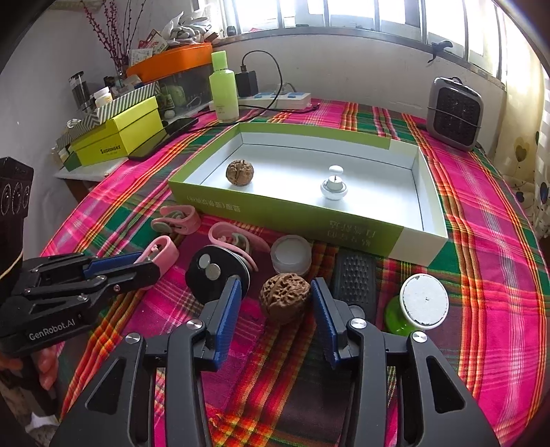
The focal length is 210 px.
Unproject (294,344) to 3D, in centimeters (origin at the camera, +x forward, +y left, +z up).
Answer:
(11.4, -1.2, -6.8)

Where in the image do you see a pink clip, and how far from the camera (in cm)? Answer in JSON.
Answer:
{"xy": [162, 253], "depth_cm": 14.8}

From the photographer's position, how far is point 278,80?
52.8cm

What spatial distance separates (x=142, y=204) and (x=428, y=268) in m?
0.31

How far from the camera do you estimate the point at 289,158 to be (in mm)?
249

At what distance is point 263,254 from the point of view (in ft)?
0.52

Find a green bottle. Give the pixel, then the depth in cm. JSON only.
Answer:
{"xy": [223, 89], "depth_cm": 33.2}

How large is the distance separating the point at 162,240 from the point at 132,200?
0.13m

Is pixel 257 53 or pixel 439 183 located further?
pixel 257 53

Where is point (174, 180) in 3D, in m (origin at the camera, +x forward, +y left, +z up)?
(0.188, 0.097, 0.050)

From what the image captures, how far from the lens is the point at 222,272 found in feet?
0.43

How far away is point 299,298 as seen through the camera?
109 millimetres

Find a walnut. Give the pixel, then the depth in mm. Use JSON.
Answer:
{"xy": [240, 173], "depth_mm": 204}

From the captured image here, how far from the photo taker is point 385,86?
42.3 cm

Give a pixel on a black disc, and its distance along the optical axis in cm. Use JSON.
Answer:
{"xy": [217, 272], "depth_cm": 12.8}

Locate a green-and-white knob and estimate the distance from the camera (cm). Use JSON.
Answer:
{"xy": [419, 306], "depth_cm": 8.8}

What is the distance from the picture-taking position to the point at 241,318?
128mm

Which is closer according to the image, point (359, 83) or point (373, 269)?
point (373, 269)

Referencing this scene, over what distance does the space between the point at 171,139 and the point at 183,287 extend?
33.0cm

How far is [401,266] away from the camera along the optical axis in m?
0.14

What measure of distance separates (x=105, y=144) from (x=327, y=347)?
551 mm

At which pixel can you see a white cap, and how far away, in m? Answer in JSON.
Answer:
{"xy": [290, 254], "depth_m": 0.136}

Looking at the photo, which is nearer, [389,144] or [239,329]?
[239,329]
